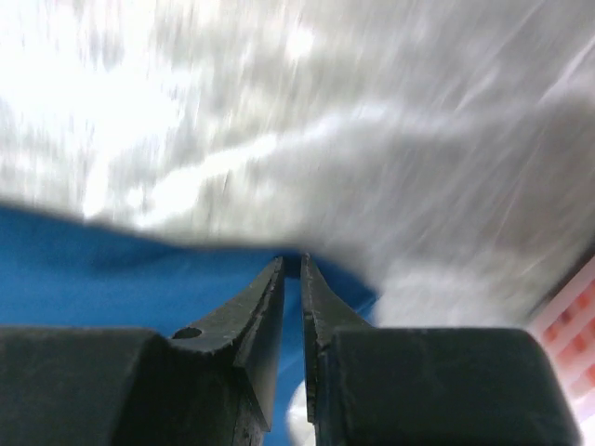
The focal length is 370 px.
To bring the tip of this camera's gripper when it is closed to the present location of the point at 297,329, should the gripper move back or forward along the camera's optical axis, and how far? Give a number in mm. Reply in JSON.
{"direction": "forward", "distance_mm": 30}

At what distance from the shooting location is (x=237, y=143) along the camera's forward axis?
0.126m

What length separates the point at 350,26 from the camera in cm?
10.6

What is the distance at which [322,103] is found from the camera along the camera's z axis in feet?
0.389

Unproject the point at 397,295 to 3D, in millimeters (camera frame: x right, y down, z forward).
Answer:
(43, 35, 172)

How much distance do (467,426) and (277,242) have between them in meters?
0.125

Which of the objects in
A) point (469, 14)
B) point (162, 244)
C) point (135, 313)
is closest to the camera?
point (469, 14)

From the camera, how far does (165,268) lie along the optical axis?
0.156 metres

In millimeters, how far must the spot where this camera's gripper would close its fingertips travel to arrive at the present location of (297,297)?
25

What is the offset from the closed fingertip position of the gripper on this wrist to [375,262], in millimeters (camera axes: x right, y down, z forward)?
(36, 0, 10)

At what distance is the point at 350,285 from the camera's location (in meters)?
0.167

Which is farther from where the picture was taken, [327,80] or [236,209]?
[236,209]

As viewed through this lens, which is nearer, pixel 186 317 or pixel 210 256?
pixel 210 256

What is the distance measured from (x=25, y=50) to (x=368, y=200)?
4.73 inches

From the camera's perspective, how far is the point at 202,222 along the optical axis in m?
0.145

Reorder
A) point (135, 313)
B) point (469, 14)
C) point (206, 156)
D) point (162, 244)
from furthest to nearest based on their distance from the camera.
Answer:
1. point (135, 313)
2. point (162, 244)
3. point (206, 156)
4. point (469, 14)

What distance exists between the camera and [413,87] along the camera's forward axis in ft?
0.382

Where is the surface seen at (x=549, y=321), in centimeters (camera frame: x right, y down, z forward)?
(11.1, 4.5, 16.3)

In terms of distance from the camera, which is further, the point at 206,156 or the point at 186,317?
the point at 186,317

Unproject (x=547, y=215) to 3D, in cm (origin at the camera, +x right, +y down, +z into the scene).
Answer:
(9.9, -0.2, 14.7)

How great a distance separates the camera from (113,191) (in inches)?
5.33

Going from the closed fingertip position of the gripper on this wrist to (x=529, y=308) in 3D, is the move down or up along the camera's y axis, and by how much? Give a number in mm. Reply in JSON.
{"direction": "down", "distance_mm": 25}

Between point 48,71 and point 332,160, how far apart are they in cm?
9.3

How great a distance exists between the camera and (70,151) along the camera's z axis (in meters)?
0.126

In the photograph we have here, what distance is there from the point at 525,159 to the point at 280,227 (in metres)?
0.095

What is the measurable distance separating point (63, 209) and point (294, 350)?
12.3 cm

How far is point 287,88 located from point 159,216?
71 mm
